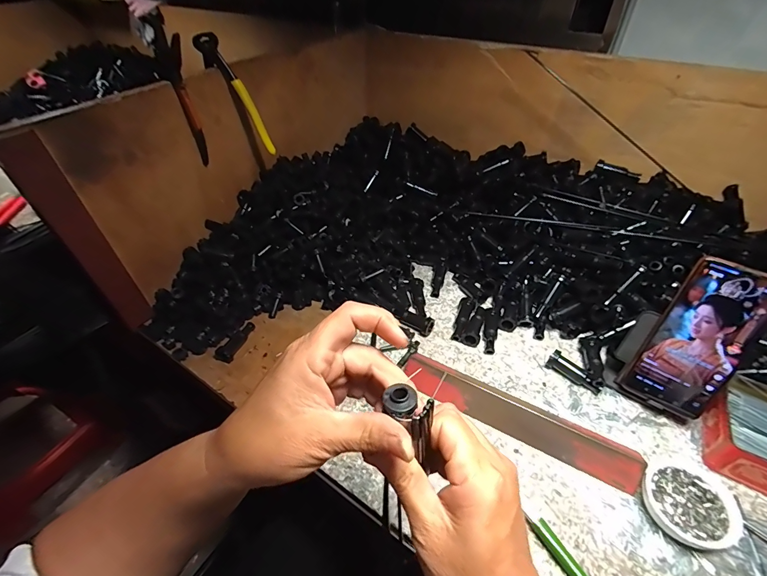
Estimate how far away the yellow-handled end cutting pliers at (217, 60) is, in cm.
52.3
